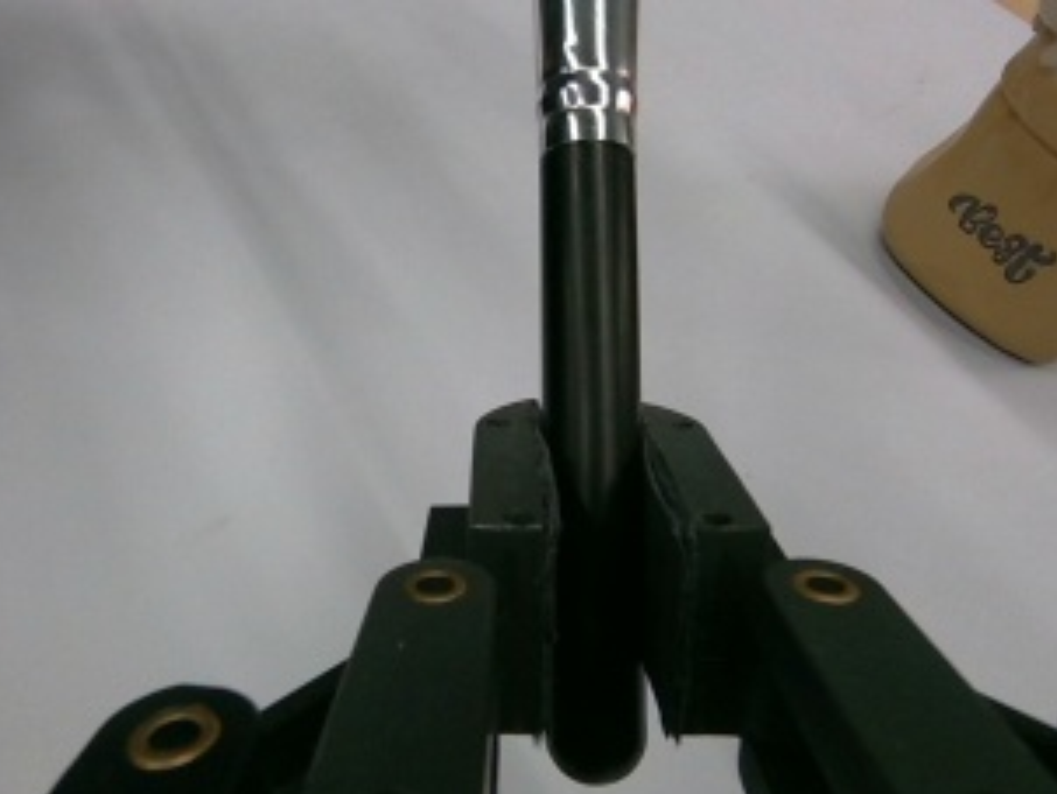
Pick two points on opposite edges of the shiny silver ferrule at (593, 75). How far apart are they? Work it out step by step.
Physical span ≈ 1.0 cm
Edges: (540, 75), (635, 75)
Span in pixels = 635 - 540 = 95 px
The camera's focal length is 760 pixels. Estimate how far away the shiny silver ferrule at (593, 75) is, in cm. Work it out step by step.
Depth = focal length * physical span / span in pixels = 760 * 1.0 / 95 = 8.0 cm
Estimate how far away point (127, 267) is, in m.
0.212
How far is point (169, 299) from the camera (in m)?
0.208
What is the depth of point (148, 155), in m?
0.238
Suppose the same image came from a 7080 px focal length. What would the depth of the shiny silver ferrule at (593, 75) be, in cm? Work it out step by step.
Depth = focal length * physical span / span in pixels = 7080 * 1.0 / 95 = 74.5 cm
